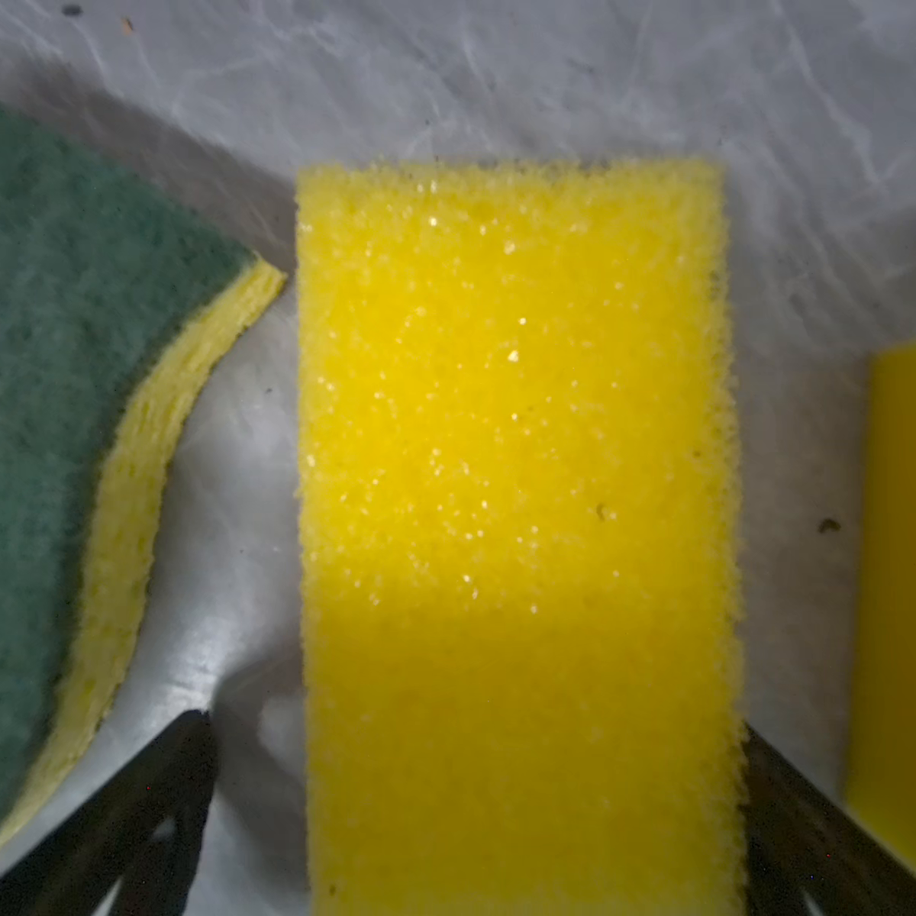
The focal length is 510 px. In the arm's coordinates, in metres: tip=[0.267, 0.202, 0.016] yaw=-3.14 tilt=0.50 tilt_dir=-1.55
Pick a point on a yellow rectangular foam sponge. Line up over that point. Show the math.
Yellow rectangular foam sponge: pixel (453, 367)
Going straight down, the gripper lands at: (459, 722)
Gap right in the image ≈ -0.001 m
Gap up in the image ≈ 0.060 m
Image right, in the arm's axes = (cos(yaw), sin(yaw)) = (cos(-3.14), sin(-3.14)) = (-1.000, -0.002)
Image up, in the arm's axes = (-sin(yaw), cos(yaw)) = (0.002, -1.000)
Move = gap right · image right + gap up · image up = -0.001 · (-1.000, -0.002) + 0.060 · (0.002, -1.000) = (0.001, -0.060) m
Target = tip + move = (0.267, 0.202) + (0.001, -0.060) = (0.268, 0.142) m
Length of the move = √(0.001² + (-0.060)²) = 0.060 m
Lined up to begin with (within 0.02 m)? 0.060 ≥ 0.02, so no
